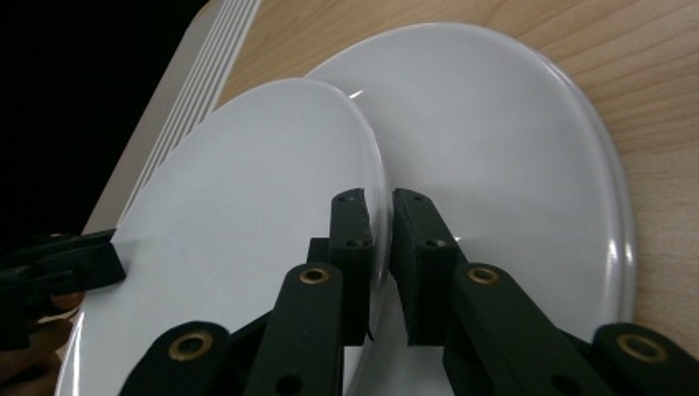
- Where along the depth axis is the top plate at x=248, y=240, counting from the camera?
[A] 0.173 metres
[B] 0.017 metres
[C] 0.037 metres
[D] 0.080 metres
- A
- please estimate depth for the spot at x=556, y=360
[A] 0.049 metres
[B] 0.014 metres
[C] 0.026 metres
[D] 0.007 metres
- A
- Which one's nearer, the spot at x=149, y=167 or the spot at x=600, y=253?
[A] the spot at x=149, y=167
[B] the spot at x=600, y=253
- B
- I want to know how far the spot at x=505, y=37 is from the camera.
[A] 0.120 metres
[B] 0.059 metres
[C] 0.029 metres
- A
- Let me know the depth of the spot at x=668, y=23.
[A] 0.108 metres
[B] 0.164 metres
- A
